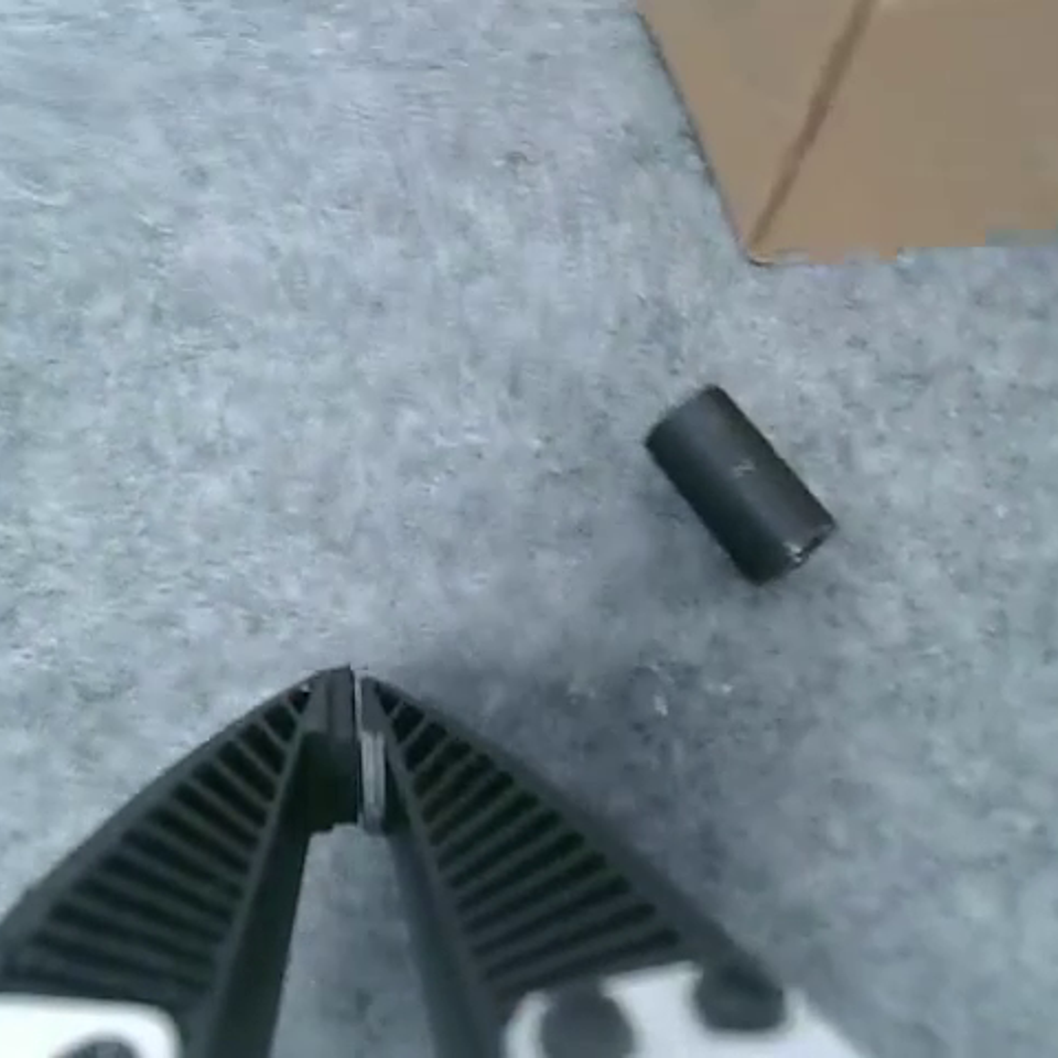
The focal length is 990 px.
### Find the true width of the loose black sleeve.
Roughly 1.8 centimetres

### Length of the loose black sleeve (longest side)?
Roughly 3.6 centimetres

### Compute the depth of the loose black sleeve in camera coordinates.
Roughly 17.6 centimetres

